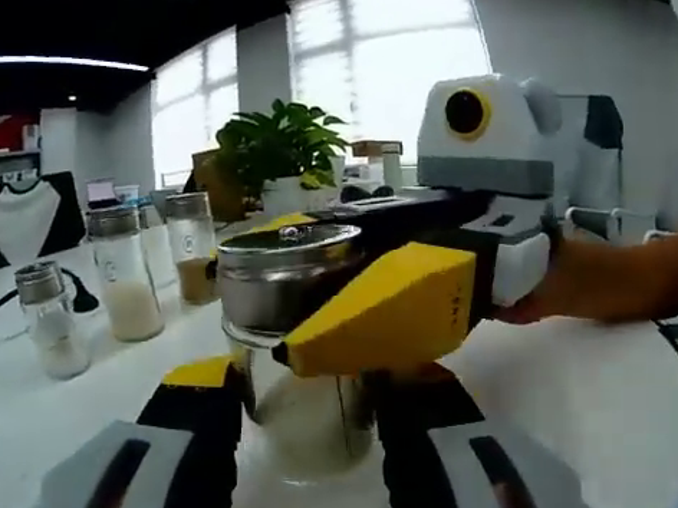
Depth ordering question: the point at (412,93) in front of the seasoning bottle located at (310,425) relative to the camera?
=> no
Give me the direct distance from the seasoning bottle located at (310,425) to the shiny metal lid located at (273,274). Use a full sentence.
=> The 3D distance between the seasoning bottle located at (310,425) and the shiny metal lid located at (273,274) comes to 53 mm.
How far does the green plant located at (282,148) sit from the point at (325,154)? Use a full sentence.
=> The vector from the point at (325,154) to the green plant located at (282,148) has a length of 146 mm.
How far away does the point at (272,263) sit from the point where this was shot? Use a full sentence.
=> The point at (272,263) lies at roughly 80 mm from the camera.
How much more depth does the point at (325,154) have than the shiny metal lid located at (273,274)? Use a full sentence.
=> Taking the shiny metal lid located at (273,274) as the reference, the point at (325,154) is farther away by 790 mm.
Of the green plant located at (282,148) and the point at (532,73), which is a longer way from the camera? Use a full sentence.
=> Looking at the green plant located at (282,148) and the point at (532,73), the one further back is the point at (532,73).
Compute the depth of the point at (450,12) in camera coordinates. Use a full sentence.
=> The z-distance from the camera to the point at (450,12) is 1700 mm.
